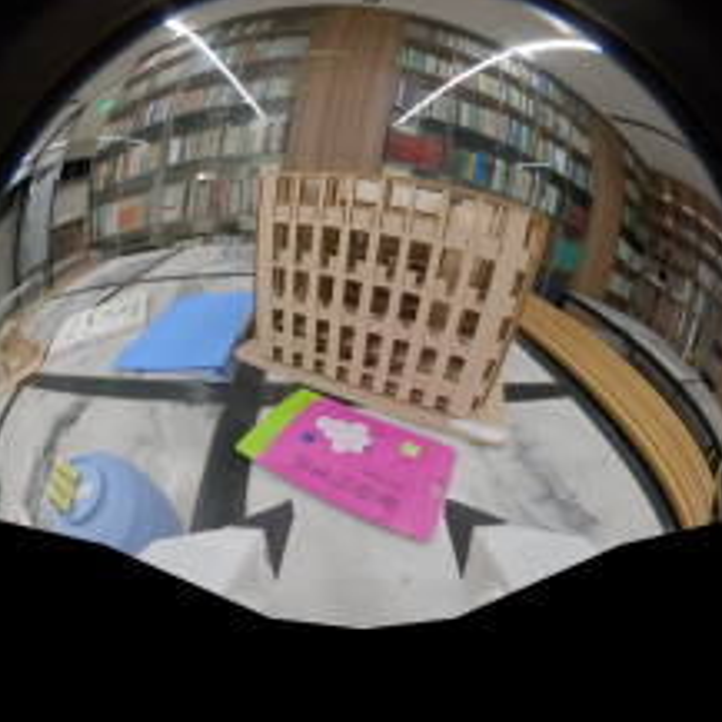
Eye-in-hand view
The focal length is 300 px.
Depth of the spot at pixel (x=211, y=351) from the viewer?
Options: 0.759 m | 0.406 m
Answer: 0.406 m
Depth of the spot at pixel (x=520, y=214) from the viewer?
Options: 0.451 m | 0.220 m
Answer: 0.220 m
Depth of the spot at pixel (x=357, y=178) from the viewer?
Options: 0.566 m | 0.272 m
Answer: 0.272 m
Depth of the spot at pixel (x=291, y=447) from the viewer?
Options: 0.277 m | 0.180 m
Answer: 0.277 m
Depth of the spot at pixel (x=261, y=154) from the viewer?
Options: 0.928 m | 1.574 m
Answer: 1.574 m
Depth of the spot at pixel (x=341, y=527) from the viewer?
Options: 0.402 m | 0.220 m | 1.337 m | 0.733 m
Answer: 0.220 m
